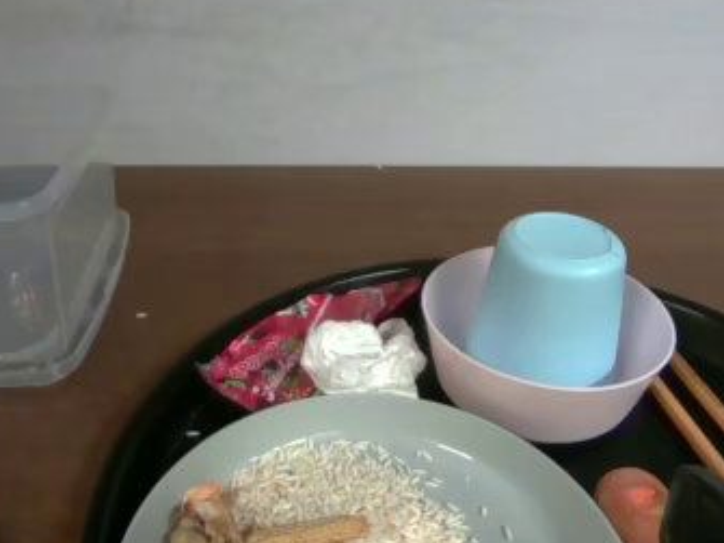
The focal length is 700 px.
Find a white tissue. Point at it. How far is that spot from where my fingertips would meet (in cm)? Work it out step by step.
Where the fingertips would meet: pixel (321, 507), depth ≈ 9.5 cm
White tissue: pixel (362, 358), depth ≈ 34.7 cm
Ahead = object depth - fingertip depth = 34.7 - 9.5 = 25.2 cm
Right of the fingertips ≈ 1.7 cm
Down from the fingertips ≈ 1.5 cm
Total distance = sqrt(ahead^2 + right^2 + down^2) = sqrt(25.2^2 + 1.7^2 + 1.5^2) = 25.3 cm
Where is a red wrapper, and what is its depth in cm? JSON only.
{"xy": [256, 375], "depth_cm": 36.0}
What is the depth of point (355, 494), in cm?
29.0
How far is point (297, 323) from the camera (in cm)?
38.5
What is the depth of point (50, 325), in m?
0.383
